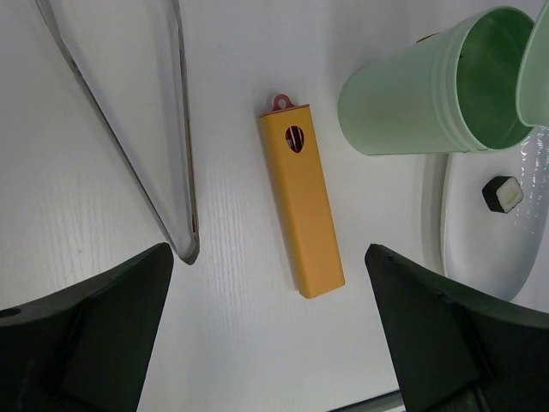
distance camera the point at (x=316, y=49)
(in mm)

359

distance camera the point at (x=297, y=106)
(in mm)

331

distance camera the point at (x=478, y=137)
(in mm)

285

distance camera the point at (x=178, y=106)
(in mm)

317

